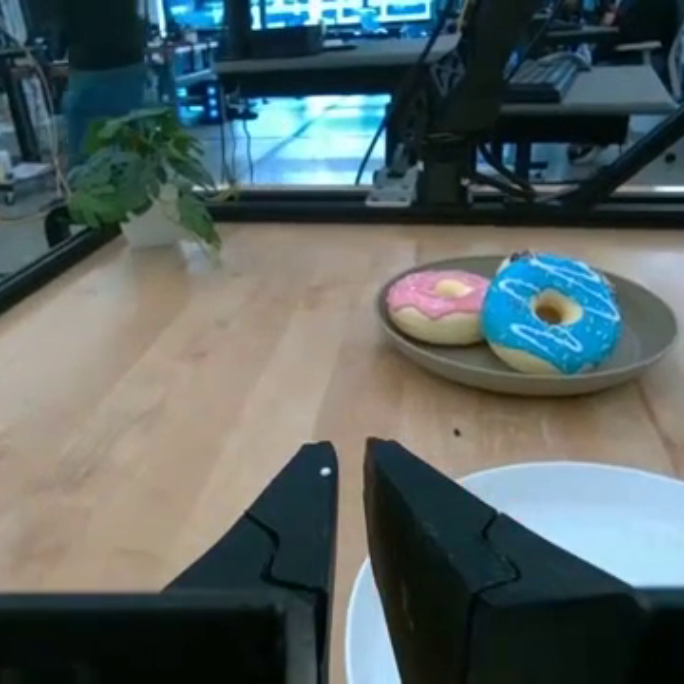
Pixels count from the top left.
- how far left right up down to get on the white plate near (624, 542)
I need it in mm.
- 135 millimetres right, 113 millimetres down
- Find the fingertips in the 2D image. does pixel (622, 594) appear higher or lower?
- lower
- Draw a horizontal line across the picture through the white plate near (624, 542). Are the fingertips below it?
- no
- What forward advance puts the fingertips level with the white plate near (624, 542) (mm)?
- around 122 millimetres
